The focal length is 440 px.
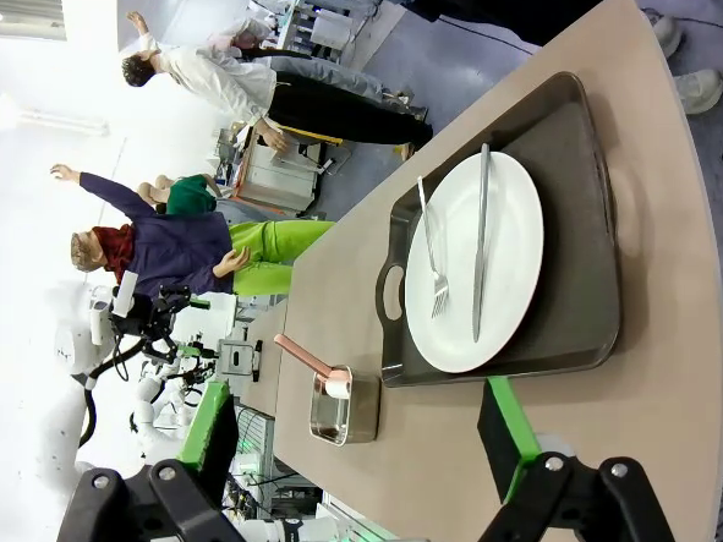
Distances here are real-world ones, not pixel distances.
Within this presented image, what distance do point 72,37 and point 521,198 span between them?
4937 millimetres

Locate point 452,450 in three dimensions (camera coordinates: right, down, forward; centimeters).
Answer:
(10.6, 21.2, 48.7)

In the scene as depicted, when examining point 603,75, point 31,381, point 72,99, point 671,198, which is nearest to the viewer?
point 671,198

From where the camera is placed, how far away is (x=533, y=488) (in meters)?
0.086

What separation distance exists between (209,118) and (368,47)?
233.0 cm

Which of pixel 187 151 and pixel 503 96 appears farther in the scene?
pixel 187 151

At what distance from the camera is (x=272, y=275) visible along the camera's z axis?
220.7cm

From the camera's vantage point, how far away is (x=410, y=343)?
618 millimetres

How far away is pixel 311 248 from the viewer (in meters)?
1.211

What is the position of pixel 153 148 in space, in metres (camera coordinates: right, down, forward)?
(-2.586, -1.520, 4.968)

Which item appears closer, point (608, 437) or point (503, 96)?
point (608, 437)

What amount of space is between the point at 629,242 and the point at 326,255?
815 millimetres

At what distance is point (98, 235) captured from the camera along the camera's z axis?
1.881 m

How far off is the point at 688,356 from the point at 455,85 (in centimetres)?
223.4

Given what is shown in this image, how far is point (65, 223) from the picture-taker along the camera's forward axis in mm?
4176

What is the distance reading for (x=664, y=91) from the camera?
0.977 feet

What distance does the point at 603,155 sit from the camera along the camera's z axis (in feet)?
1.188

